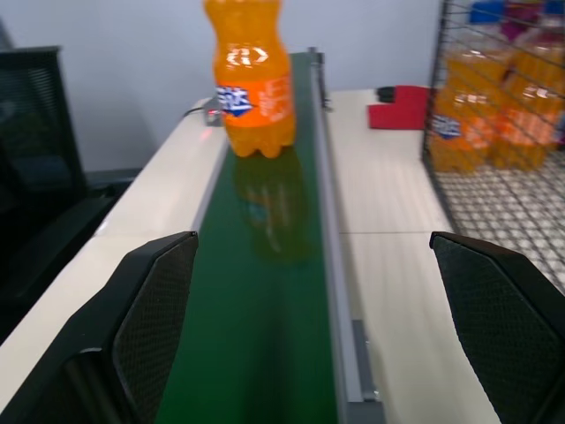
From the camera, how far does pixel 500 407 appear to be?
0.232 ft

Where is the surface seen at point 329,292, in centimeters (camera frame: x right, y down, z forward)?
(2.4, 4.1, 17.7)

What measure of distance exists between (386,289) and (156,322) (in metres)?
0.223

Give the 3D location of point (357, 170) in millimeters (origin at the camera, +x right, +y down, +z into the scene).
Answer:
(88, -49, 408)

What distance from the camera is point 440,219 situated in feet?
1.060

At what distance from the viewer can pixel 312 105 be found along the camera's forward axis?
39.7 cm

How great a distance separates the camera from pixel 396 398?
0.198 metres

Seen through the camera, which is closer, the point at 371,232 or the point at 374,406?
the point at 374,406

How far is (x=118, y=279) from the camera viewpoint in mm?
68

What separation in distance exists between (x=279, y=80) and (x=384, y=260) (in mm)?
168

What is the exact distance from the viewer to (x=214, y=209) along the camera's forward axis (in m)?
0.247

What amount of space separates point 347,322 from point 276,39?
8.62 inches

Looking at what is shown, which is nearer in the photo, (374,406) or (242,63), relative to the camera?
(374,406)

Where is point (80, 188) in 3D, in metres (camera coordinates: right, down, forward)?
(-0.439, -0.053, 0.757)

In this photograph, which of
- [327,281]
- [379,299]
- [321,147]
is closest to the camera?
[327,281]

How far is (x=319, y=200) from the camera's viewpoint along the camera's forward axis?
0.801ft

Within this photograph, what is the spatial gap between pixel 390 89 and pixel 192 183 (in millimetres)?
368

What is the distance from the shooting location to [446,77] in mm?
336

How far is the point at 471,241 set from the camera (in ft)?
0.283

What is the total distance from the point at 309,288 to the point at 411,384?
0.298 ft

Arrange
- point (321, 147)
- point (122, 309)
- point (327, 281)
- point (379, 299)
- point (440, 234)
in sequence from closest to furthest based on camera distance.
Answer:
point (122, 309) → point (440, 234) → point (327, 281) → point (379, 299) → point (321, 147)

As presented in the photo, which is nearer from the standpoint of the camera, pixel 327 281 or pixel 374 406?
pixel 374 406
